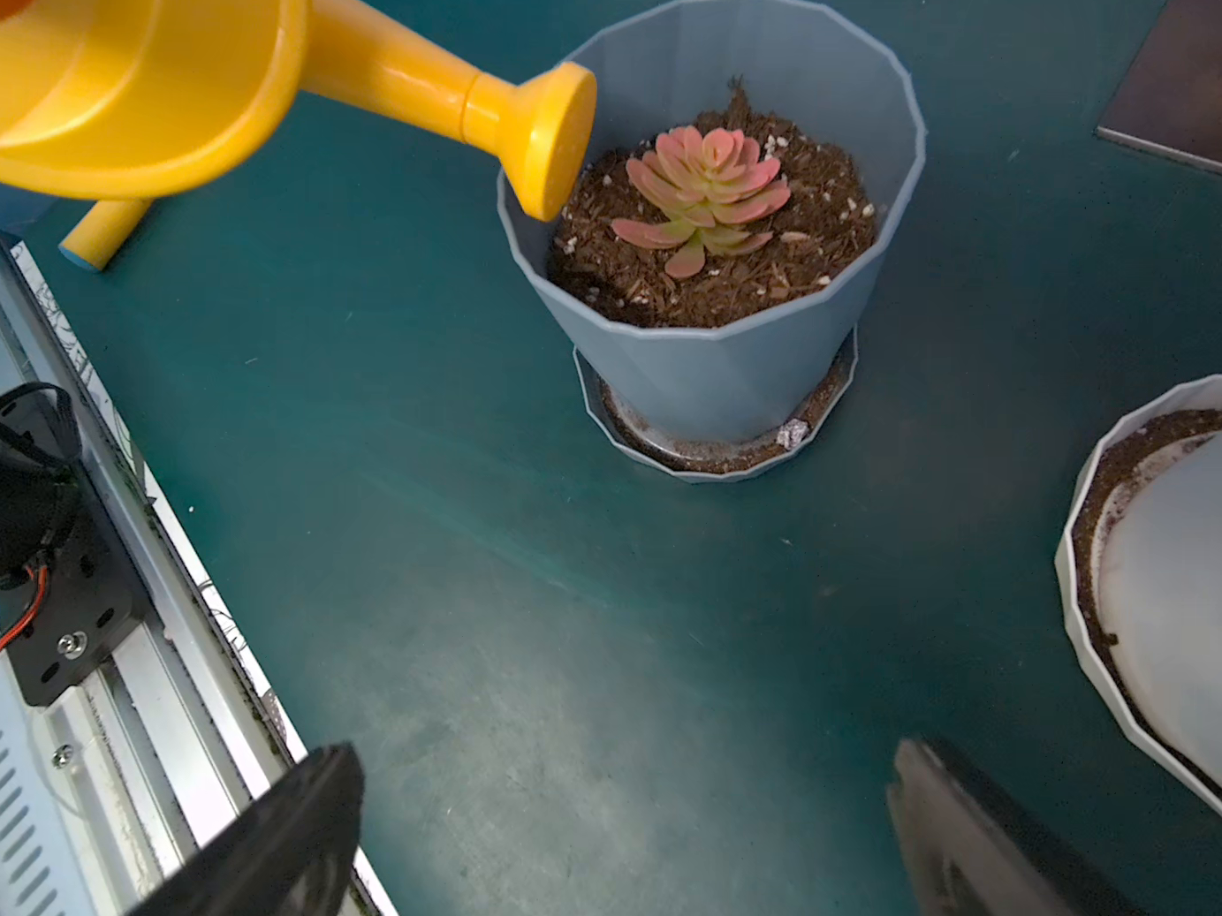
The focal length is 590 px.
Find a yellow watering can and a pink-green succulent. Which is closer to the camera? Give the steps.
Yellow watering can: pixel (82, 71), depth ~ 12.3 cm
Pink-green succulent: pixel (701, 177), depth ~ 22.4 cm
Compare the depths: 12.3 < 22.4
Answer: yellow watering can
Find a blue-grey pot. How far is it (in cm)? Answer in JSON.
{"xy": [718, 383], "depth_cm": 20.5}
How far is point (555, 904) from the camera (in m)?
0.239
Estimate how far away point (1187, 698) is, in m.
0.194
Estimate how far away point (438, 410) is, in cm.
33.5
